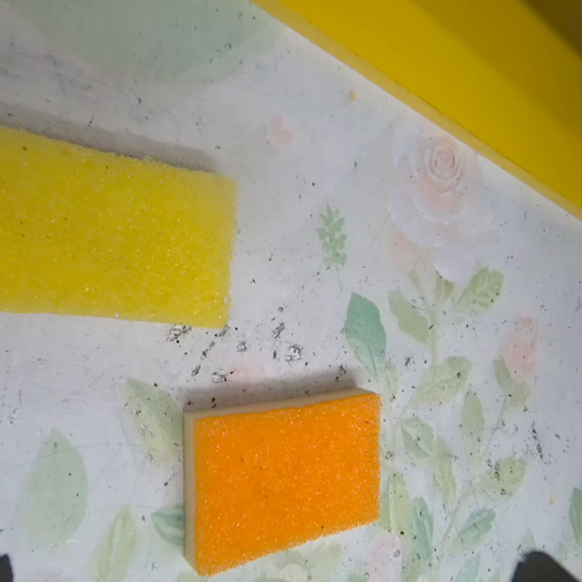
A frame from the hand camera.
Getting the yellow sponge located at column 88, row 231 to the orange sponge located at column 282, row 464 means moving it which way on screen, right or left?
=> Right
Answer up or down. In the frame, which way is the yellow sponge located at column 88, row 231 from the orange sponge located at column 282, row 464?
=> Up
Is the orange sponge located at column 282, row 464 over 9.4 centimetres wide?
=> No
